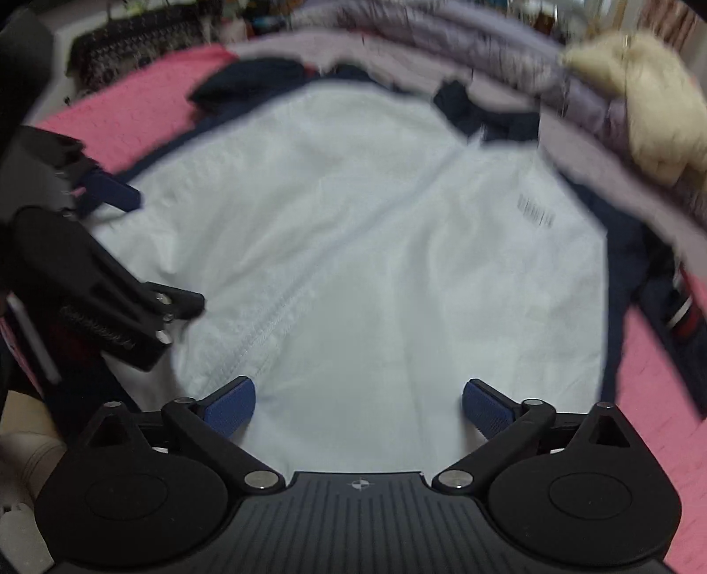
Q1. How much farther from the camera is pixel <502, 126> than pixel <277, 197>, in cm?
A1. 19.2 cm

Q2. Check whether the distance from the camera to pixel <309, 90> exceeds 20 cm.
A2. Yep

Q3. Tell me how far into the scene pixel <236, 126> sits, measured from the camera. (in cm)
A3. 27.8 cm

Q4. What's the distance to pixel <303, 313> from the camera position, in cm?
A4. 17.3 cm

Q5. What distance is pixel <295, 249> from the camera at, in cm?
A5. 20.0 cm

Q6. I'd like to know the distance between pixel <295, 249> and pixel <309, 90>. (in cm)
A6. 26.0 cm

